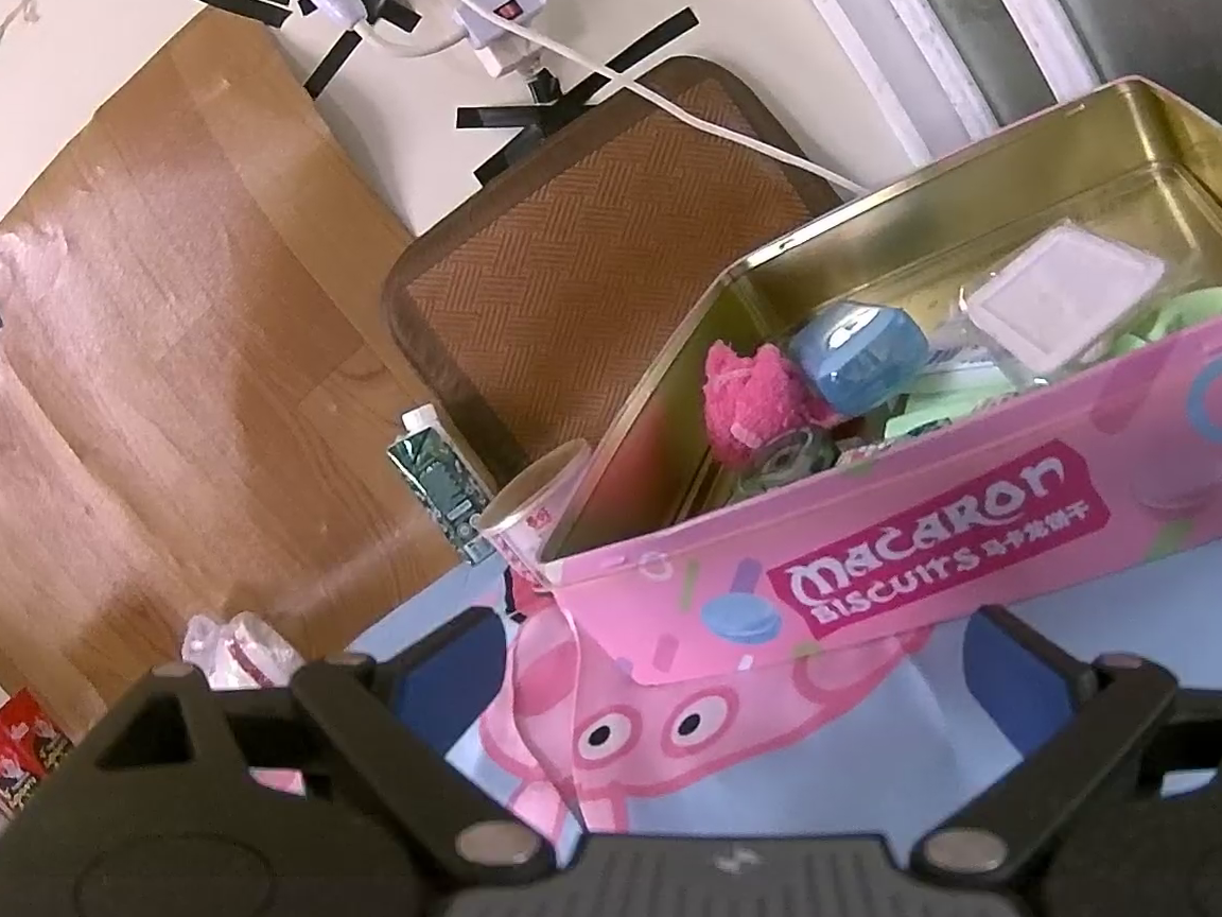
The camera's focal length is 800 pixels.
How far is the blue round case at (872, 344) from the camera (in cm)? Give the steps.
Real span: about 5.3 cm
Endpoints: (816, 393), (907, 314)
Span in pixels = sqrt((907 - 816)^2 + (393 - 314)^2) = 121 px
Distance = focal length * real span / span in pixels = 800 * 5.3 / 121 = 35.0 cm
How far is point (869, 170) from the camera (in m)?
0.704
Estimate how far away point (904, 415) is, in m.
0.340
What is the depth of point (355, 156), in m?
0.607
